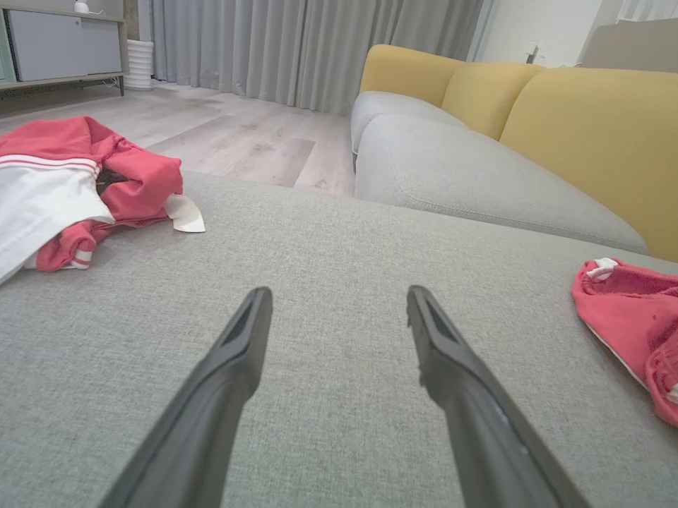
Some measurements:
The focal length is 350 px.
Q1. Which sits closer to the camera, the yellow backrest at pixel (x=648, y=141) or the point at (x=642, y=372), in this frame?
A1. The point at (x=642, y=372).

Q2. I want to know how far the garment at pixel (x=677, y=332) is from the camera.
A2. 8.0 inches.

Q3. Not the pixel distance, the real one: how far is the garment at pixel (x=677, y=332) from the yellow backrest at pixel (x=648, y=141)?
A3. 33.2 inches.

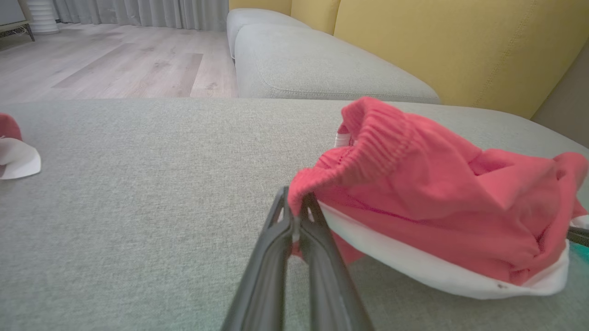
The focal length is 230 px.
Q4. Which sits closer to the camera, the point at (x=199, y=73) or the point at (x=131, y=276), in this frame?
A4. The point at (x=131, y=276).

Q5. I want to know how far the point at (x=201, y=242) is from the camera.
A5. 5.5 inches.

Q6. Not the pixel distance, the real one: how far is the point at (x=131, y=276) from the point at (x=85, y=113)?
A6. 9.6 inches.

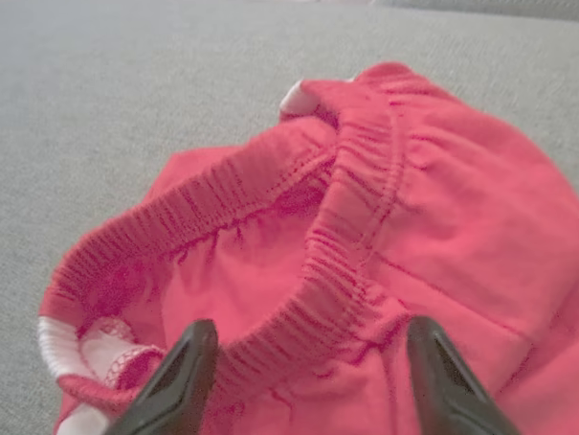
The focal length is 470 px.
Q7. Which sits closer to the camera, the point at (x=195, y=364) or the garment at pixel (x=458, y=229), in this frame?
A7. The point at (x=195, y=364).

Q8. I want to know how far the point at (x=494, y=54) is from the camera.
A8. 10.6 inches.

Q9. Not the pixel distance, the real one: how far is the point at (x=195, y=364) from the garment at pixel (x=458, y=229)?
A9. 2.8 inches.

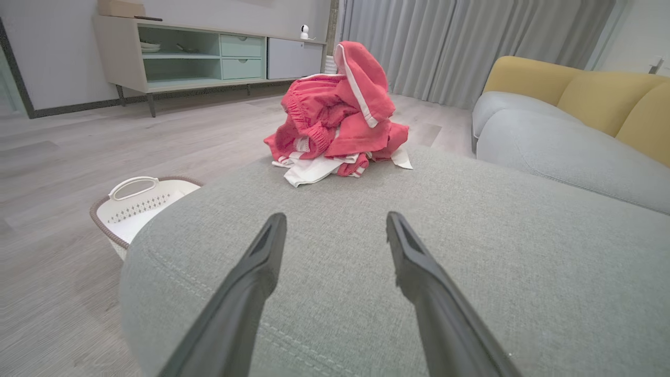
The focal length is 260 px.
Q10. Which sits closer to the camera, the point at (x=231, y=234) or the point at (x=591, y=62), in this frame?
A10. The point at (x=231, y=234).

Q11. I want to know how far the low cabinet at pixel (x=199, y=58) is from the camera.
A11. 64.1 inches.

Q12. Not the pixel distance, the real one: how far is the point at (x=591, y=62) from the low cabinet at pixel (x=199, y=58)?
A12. 148.3 inches.

